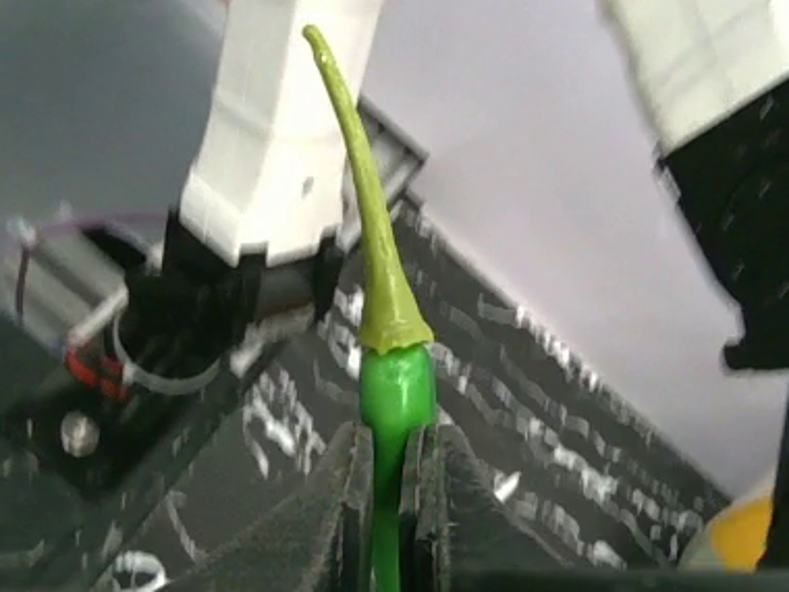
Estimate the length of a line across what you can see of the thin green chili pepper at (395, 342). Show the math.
Real size ≈ 1.1 cm
Edges: (362, 347), (432, 338)
Apparent size = sqrt((432 - 362)^2 + (347 - 338)^2) = 71 px
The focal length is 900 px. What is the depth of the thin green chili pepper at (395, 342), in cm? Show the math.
Distance from the camera = focal length * real size / apparent size = 900 * 1.1 / 71 = 13.9 cm
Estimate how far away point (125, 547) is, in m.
0.473
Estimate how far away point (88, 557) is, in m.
0.460
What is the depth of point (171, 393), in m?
0.515
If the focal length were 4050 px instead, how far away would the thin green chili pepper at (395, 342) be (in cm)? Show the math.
Distance from the camera = focal length * real size / apparent size = 4050 * 1.1 / 71 = 62.7 cm
